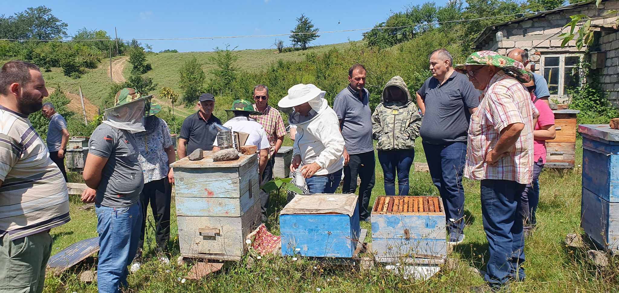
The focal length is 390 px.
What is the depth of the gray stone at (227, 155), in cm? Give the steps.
Opposite edges: (212, 156), (238, 153)
Actual size ≈ 23.7 cm
Size in the image = √((238 - 212)² + (156 - 153)²) = 26 px
Depth = focal length × actual size / size in the image = 390 × 23.7 / 26 = 355.5 cm
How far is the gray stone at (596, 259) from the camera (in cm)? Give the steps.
Opposite edges: (586, 255), (608, 259)
Actual size ≈ 17.3 cm
Size in the image = √((608 - 586)² + (259 - 255)²) = 22 px
Depth = focal length × actual size / size in the image = 390 × 17.3 / 22 = 306.7 cm
